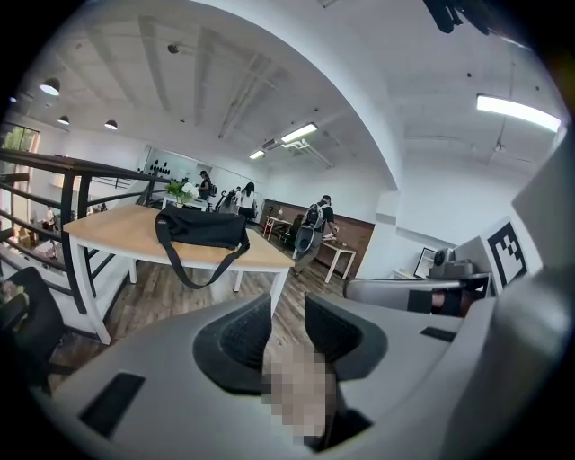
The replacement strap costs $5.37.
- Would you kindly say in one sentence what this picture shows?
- It shows a gripper's fisheye view of an open indoor space with a black bag on a table and people in the background.
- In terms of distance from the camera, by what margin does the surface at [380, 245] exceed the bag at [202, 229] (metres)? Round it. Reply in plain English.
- Around 1.7 m deeper.
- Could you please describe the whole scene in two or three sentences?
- A wide-angle view from a gripper shows a bright indoor room with white walls, a wood-look floor and ceiling lights. A black bag with a strap rests on a wooden-topped table with white legs, beside a dark railing. Several people are standing further back in the room, one of them wearing a backpack.
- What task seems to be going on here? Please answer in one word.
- Unclear
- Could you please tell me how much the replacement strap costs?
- The replacement strap costs $5.37.
